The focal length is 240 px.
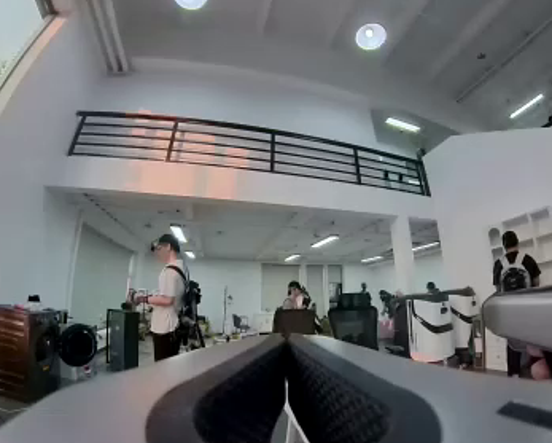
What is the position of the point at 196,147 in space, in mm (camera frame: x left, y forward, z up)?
(1208, 3462, 1117)

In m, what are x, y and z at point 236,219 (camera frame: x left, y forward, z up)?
(0.733, 4.399, 0.042)

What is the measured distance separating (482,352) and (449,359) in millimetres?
508

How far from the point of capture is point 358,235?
5.601 meters

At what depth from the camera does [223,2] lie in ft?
11.129

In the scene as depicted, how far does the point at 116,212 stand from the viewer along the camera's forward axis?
4.367 meters

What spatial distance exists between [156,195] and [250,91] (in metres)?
2.502

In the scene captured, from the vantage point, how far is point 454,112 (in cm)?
521.3

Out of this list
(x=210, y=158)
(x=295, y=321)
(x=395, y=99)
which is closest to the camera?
(x=295, y=321)

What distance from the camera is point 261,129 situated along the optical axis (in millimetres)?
3702

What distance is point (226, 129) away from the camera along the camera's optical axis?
143.78 inches

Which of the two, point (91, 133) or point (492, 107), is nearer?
point (91, 133)

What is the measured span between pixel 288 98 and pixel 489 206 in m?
3.841

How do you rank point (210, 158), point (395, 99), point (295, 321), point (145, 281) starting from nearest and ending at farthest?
point (295, 321) → point (210, 158) → point (395, 99) → point (145, 281)

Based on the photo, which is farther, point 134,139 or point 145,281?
point 145,281

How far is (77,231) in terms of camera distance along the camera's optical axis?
11.520 ft

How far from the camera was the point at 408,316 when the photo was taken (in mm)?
2749

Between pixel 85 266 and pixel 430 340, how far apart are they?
5.812 metres

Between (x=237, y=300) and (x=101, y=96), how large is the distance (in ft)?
20.571

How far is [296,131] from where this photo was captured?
399.6 centimetres

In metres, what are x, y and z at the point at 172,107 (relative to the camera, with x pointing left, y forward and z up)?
(1.709, 3.566, 1.862)

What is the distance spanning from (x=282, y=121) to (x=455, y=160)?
10.207ft

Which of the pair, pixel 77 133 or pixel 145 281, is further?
pixel 145 281
